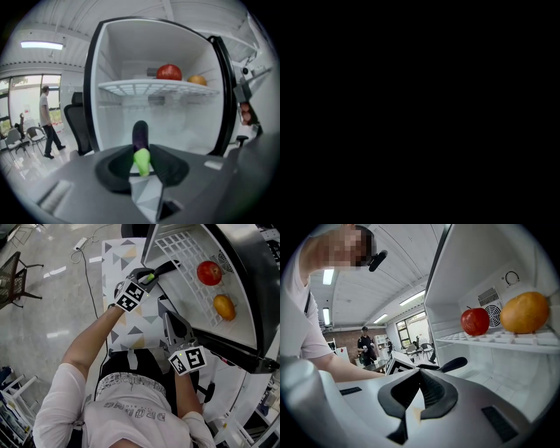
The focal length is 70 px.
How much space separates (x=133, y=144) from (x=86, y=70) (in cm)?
17.3

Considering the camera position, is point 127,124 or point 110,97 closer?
point 110,97

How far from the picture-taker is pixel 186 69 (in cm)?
28.5

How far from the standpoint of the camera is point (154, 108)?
326 mm

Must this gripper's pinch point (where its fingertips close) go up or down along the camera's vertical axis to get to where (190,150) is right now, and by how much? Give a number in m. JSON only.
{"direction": "down", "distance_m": 0.083}

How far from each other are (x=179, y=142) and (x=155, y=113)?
17.4 cm

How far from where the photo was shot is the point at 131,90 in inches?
7.49

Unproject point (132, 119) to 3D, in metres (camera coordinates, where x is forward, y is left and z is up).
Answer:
(0.324, 0.040, -0.036)

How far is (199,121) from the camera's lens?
0.240 metres

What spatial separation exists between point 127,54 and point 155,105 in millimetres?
271

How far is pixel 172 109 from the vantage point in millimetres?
331

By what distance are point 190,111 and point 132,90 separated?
0.314 metres

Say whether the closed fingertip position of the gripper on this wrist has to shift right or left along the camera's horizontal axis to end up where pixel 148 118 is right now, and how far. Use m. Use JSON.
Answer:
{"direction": "right", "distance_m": 0.035}

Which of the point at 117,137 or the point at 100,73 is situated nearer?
the point at 100,73

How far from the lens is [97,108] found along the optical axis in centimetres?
11.6

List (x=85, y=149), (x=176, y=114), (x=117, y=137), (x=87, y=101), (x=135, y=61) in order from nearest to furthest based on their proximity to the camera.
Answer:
1. (x=87, y=101)
2. (x=117, y=137)
3. (x=135, y=61)
4. (x=176, y=114)
5. (x=85, y=149)

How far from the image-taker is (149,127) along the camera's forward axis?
33.3 centimetres

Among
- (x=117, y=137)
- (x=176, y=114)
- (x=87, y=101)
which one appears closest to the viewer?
(x=87, y=101)

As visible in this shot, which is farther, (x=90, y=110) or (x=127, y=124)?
(x=127, y=124)

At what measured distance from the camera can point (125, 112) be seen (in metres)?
0.318

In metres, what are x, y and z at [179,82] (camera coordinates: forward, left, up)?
(0.120, -0.081, 0.062)

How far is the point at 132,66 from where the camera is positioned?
292 millimetres

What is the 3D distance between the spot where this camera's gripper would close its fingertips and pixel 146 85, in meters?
0.112

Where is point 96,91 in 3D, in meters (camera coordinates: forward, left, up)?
(0.111, 0.086, 0.039)

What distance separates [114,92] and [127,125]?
18.2cm

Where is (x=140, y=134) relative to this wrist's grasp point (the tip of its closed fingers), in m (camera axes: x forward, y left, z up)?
(0.010, 0.008, 0.011)

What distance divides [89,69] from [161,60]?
335 mm
